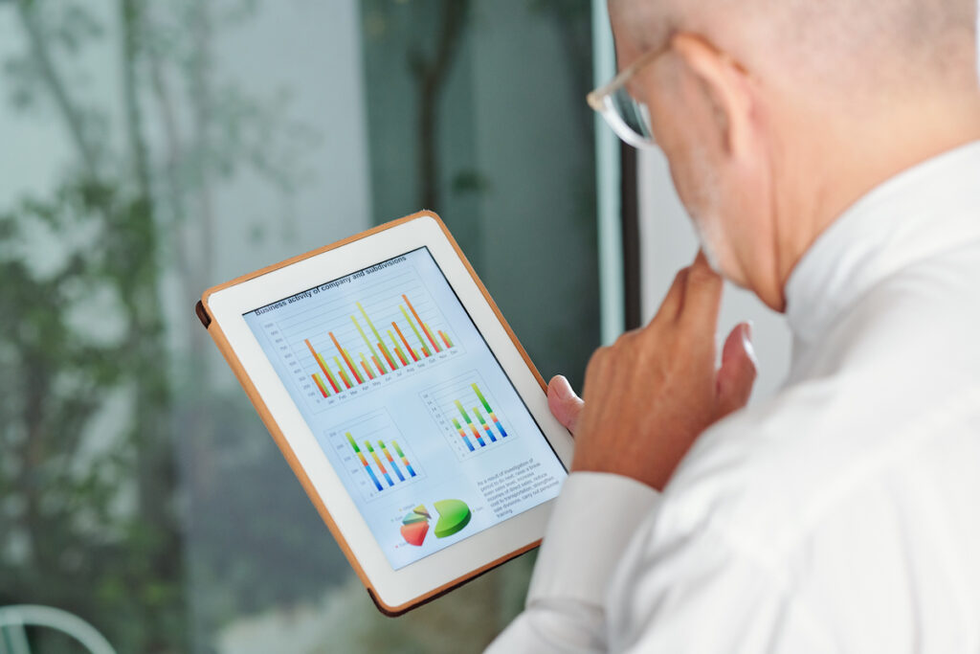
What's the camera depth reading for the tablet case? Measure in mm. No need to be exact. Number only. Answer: 851
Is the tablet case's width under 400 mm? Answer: yes
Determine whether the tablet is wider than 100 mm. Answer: yes
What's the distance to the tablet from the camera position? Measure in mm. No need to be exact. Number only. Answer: 885
